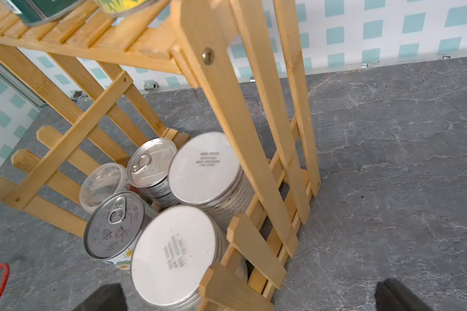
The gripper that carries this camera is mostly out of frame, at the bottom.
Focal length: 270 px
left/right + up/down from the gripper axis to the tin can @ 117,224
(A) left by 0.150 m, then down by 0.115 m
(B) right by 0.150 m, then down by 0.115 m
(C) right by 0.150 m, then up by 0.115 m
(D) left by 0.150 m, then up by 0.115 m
(A) left by 0.150 m, then down by 0.115 m
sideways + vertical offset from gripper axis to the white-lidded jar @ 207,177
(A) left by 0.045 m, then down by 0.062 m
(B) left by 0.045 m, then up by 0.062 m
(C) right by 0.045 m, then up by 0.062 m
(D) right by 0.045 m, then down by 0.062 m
(A) left by 0.045 m, then down by 0.062 m
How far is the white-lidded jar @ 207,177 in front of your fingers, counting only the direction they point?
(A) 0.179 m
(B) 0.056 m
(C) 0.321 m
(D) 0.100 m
(A) 0.179 m
